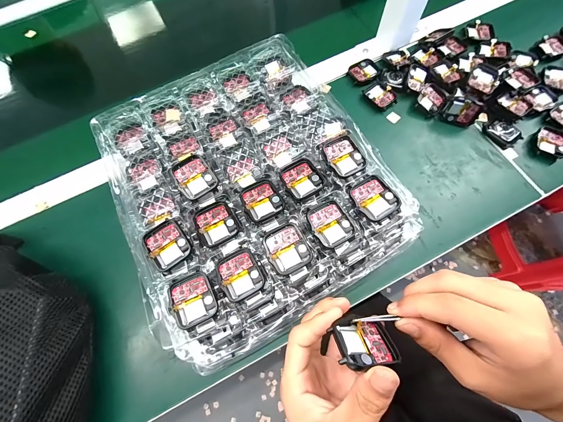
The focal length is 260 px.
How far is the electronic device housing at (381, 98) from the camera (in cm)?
38.4
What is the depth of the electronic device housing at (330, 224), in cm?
24.9
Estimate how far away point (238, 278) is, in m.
0.235
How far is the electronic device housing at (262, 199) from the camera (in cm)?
26.2
